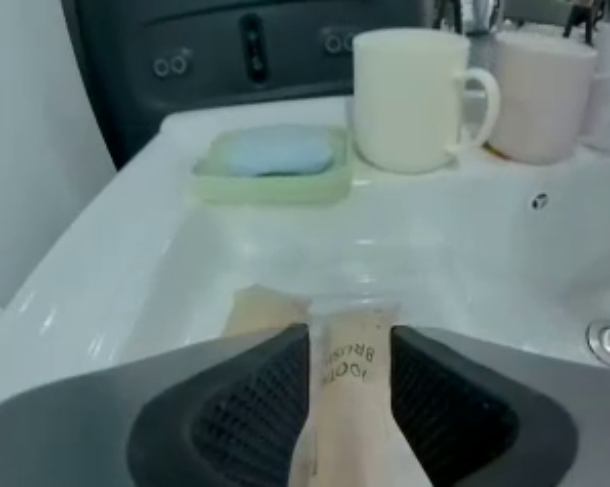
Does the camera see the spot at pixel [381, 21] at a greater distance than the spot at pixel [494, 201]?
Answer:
Yes.
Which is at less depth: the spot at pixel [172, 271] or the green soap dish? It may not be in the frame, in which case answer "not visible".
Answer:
The spot at pixel [172, 271].
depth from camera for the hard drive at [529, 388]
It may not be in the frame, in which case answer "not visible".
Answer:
not visible
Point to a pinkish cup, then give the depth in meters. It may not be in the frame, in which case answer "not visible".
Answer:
[549, 99], 0.164 metres
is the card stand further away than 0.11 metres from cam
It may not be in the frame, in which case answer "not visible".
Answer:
not visible
